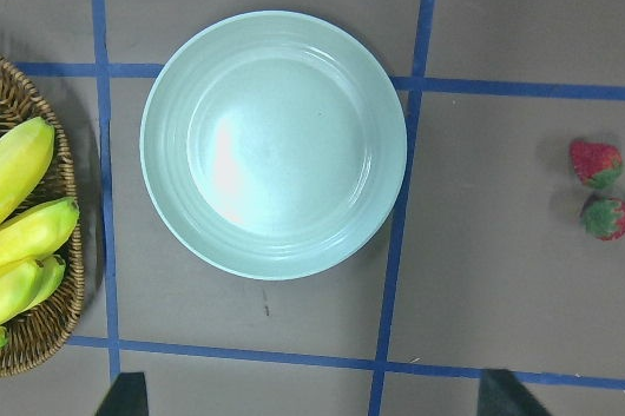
After a 16 cm push forward along its pointing axis, is the end effector still shy of the small red strawberry near (597, 162)?
Options: No | Yes
-> Yes
After a 66 cm push forward along its pointing axis, is the end effector still shy of the plate near (275, 132)?
Options: No | Yes
-> No
What side-to-side motion aligns the claw with the small red strawberry near (597, 162)?
Options: left by 21.2 cm | right by 21.2 cm
-> right by 21.2 cm
How much do the fingers need to go left or right to get in line with the plate near (275, 132)?
-> left by 1.6 cm
How far is the plate near (275, 132) displaced vertically from the end effector's aim, in the end effector frame?
Options: down by 7.1 cm | up by 7.1 cm
-> up by 7.1 cm
What vertical jog, in the end effector's frame, puts the fingertips in line with the small red strawberry near (597, 162)?
Options: down by 5.1 cm | up by 5.1 cm
-> up by 5.1 cm
